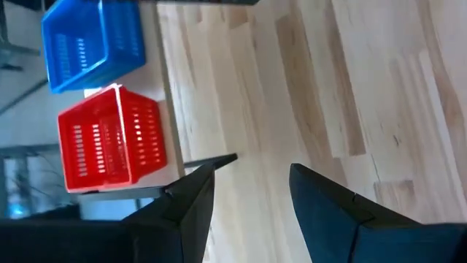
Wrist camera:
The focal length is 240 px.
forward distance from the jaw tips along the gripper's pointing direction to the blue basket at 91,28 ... 0.291m.
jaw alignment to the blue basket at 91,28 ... 0.230m to the left, 0.085m up.
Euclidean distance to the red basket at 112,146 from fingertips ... 0.324m.
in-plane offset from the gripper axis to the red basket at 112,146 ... 0.201m to the left, 0.088m down.
